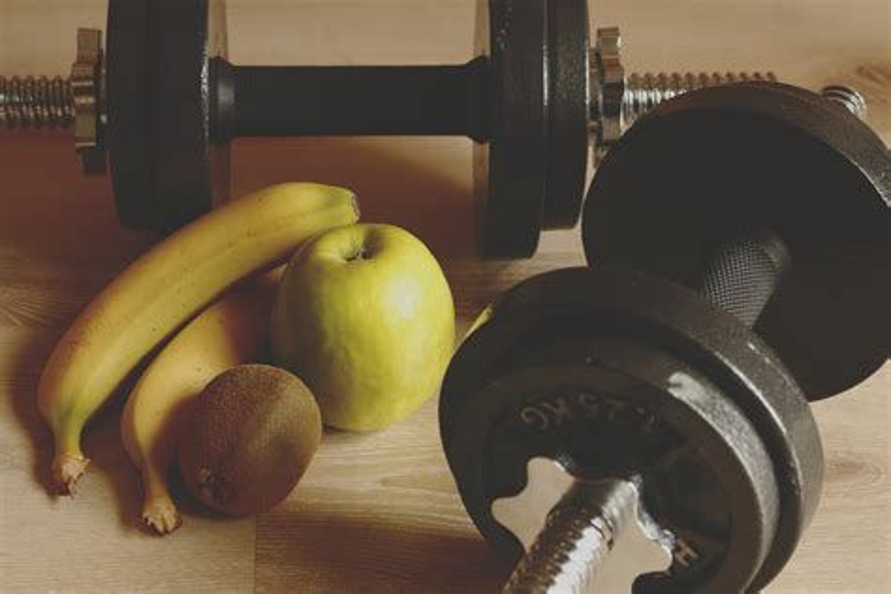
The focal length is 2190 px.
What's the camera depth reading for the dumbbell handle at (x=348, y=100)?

93.0 cm

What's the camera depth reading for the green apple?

84.5 cm

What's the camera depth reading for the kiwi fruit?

82.0 cm

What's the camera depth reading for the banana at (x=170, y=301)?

89.5 cm

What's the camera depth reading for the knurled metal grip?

83.6 cm

